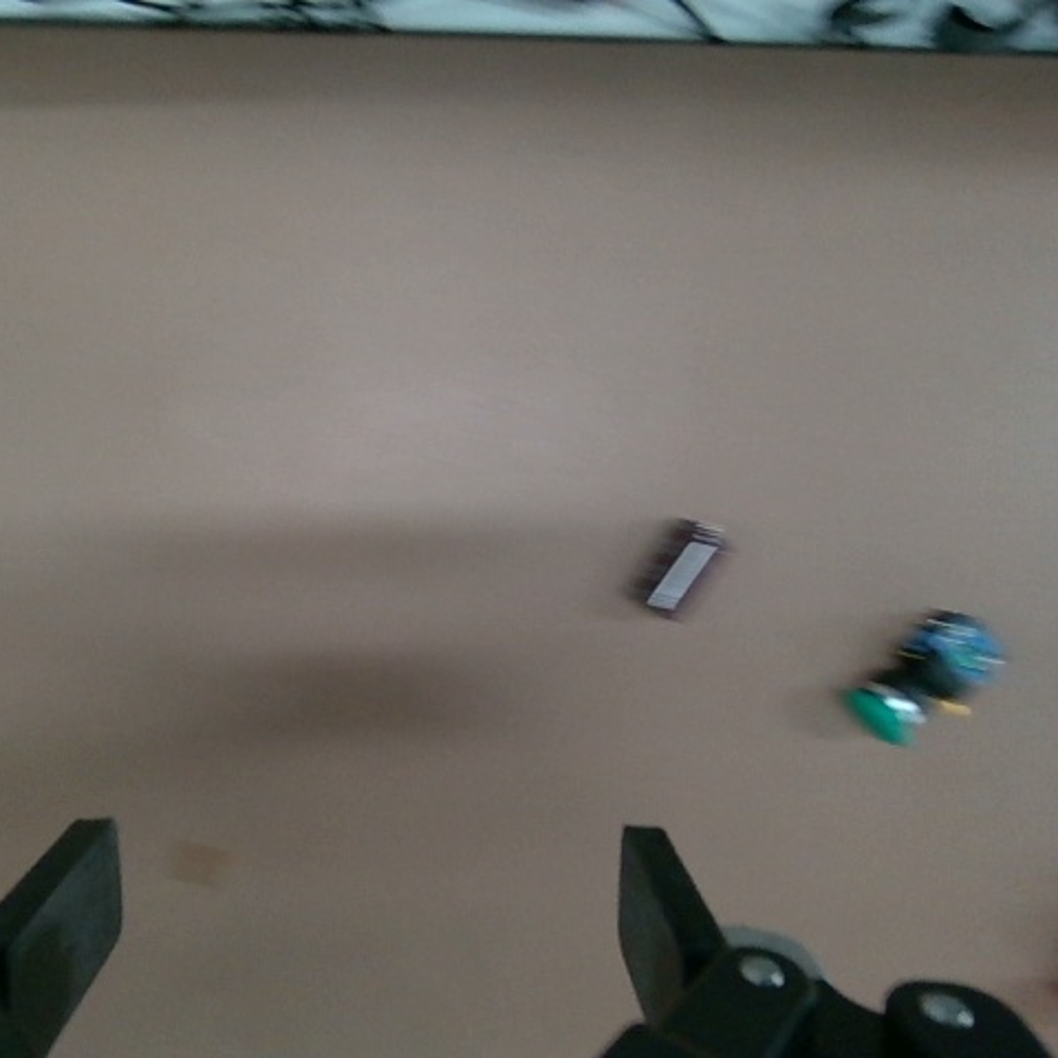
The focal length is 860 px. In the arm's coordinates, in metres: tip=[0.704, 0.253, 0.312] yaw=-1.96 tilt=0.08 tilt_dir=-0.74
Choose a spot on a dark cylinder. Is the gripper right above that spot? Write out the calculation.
Dark cylinder: pixel (682, 567)
Spot straight below the gripper: (394, 615)
Error right in the image: about 0.156 m
Error up in the image: about 0.026 m
Image right, in the arm's axes = (cos(yaw), sin(yaw)) = (cos(-1.96), sin(-1.96)) = (-0.379, -0.925)
Image up, in the arm's axes = (-sin(yaw), cos(yaw)) = (0.925, -0.379)
Move = error right * image right + error up * image up = 0.156 * (-0.379, -0.925) + 0.026 * (0.925, -0.379) = (-0.035, -0.154) m
Goal = tip + move = (0.704, 0.253) + (-0.035, -0.154) = (0.669, 0.099) m
Distance to move = sqrt((-0.035)^2 + (-0.154)^2) = 0.158 m
Lined up (within 0.02 m)? 0.158 >= 0.02, so no
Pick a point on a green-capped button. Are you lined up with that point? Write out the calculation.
Green-capped button: pixel (913, 677)
Spot straight below the gripper: (394, 615)
Error right in the image: about 0.288 m
Error up in the image: about -0.038 m
Image right, in the arm's axes = (cos(yaw), sin(yaw)) = (cos(-1.96), sin(-1.96)) = (-0.379, -0.925)
Image up, in the arm's axes = (-sin(yaw), cos(yaw)) = (0.925, -0.379)
Move = error right * image right + error up * image up = 0.288 * (-0.379, -0.925) + (-0.038) * (0.925, -0.379) = (-0.144, -0.252) m
Goal = tip + move = (0.704, 0.253) + (-0.144, -0.252) = (0.560, 0.001) m
Distance to move = sqrt((-0.144)^2 + (-0.252)^2) = 0.290 m
Lined up (within 0.02 m)? 0.290 >= 0.02, so no
